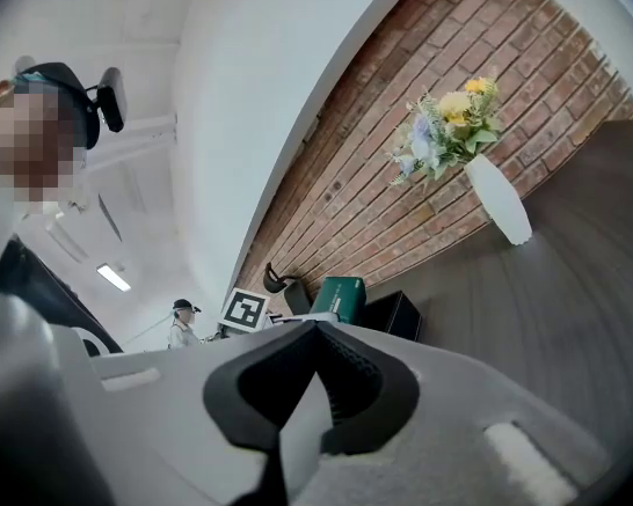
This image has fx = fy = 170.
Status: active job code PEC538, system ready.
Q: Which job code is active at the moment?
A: PEC538
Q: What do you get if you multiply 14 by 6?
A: 84
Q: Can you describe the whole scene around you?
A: I'm in a bright indoor space with white walls and a section of red brick wall. A white vase of flowers stands on a dark grey surface, along with a green box, a black box and a black-and-white square marker. A person wearing a black cap is close by on the left, and another figure in a dark cap and light clothing is further back.
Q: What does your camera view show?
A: My gripper is in front of a brick wall, with a white vase of yellow and pale blue flowers, a green box and a black box nearby, and people in the background.
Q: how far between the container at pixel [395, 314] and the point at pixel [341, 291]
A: 4.5 inches
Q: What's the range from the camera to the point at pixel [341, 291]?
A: 13.3 inches
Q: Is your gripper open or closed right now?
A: It looks closed, with the tips together.
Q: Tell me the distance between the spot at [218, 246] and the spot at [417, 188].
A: 62.2 inches
